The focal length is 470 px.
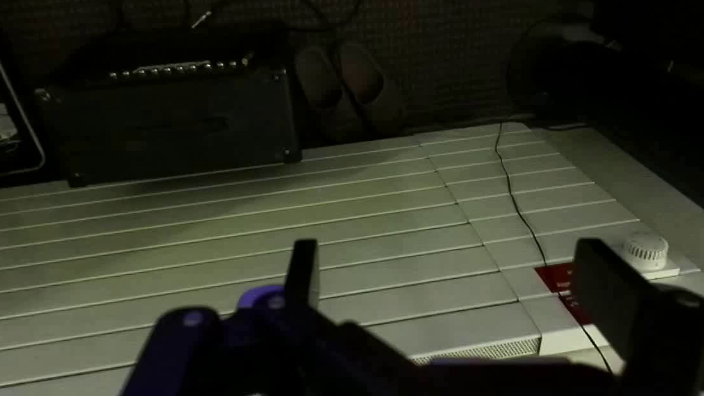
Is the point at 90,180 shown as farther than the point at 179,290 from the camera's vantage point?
Yes

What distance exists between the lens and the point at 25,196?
1.17 m

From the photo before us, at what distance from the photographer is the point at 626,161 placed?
108.9 cm

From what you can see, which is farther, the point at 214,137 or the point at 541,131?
the point at 541,131

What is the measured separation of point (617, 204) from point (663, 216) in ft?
0.27

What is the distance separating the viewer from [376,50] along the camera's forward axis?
1278mm

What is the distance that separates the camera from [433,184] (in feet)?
3.49

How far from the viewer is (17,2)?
111.3cm

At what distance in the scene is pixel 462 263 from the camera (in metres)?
0.81

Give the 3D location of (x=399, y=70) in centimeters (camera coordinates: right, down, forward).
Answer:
(13.2, -35.5, 131.3)

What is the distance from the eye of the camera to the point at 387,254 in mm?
849

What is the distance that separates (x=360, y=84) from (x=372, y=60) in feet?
0.23

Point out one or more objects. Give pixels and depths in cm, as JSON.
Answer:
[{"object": "white knob", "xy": [645, 249], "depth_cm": 73.4}, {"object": "red sign", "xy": [558, 277], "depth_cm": 75.6}, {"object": "amplifier", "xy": [171, 118], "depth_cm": 93.8}]

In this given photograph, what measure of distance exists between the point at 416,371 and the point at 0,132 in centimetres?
145.3

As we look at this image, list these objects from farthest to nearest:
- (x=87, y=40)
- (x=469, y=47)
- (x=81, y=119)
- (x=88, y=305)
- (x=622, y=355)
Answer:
(x=469, y=47) → (x=87, y=40) → (x=81, y=119) → (x=88, y=305) → (x=622, y=355)

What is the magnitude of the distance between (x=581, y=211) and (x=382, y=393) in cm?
95.2

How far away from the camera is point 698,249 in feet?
2.61

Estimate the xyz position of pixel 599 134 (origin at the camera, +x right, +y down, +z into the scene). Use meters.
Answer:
(0.649, -0.165, 1.228)
